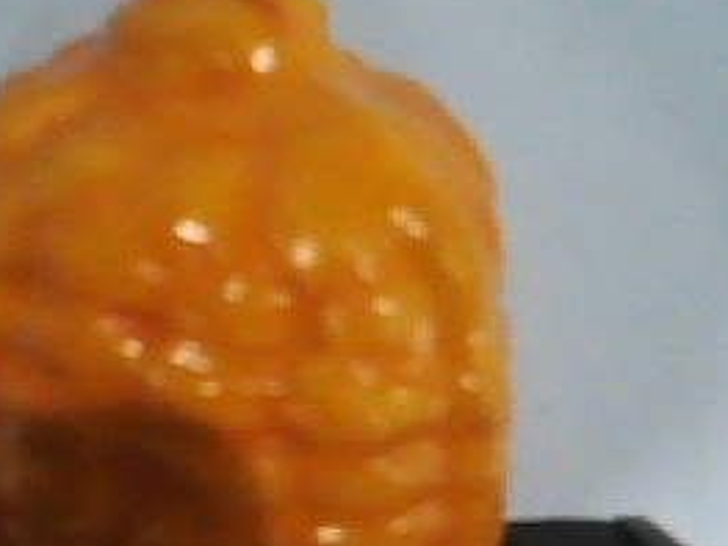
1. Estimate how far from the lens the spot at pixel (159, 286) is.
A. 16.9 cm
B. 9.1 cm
B
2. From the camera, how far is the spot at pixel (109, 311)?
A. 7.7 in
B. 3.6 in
B
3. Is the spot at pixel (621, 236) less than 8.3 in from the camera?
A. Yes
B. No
A
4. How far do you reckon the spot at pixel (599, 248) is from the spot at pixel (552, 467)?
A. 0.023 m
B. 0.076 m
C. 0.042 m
A
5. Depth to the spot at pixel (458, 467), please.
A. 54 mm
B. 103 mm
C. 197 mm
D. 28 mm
B
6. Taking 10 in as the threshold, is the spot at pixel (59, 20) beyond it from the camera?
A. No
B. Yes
A
